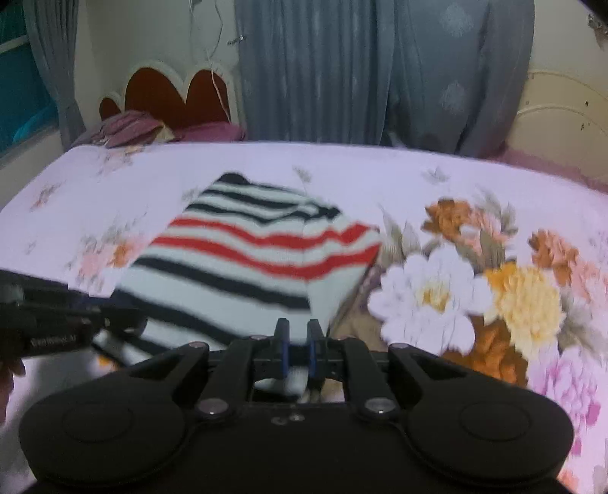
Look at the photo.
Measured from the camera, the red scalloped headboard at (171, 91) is 1.583 m away.
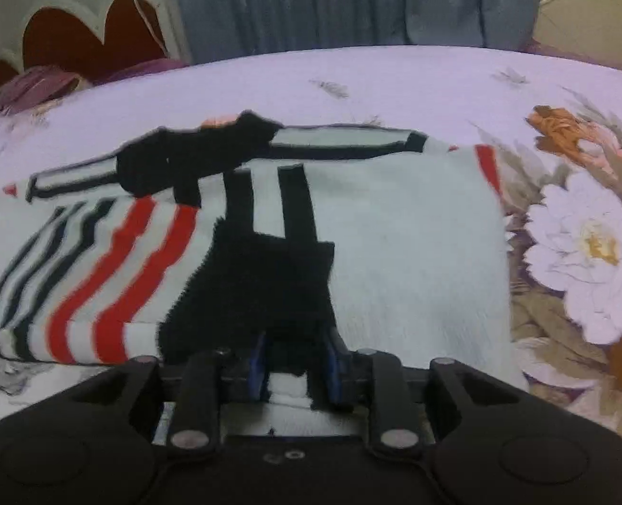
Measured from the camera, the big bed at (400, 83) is 0.358 m away.
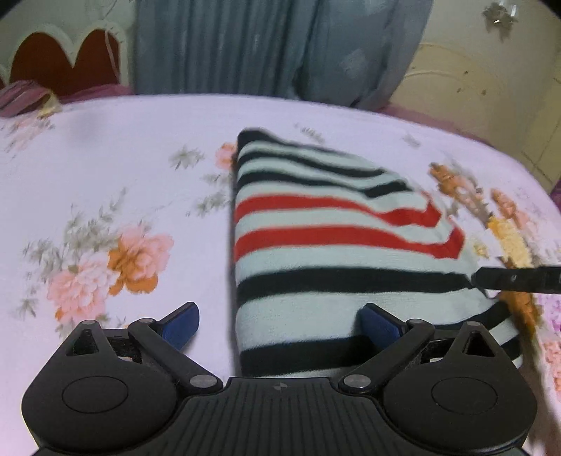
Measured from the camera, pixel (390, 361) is 0.070 m away.
